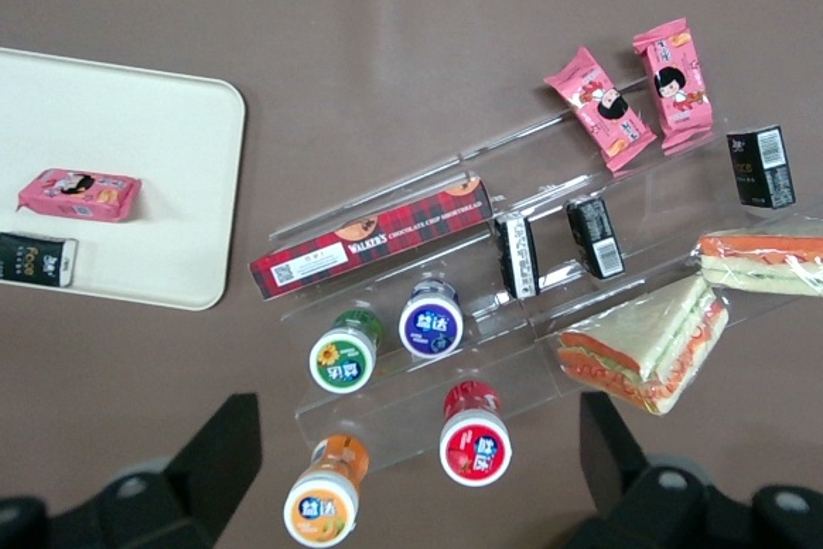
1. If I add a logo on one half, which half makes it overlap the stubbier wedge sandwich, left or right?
Right
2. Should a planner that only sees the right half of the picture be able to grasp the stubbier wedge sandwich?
Yes
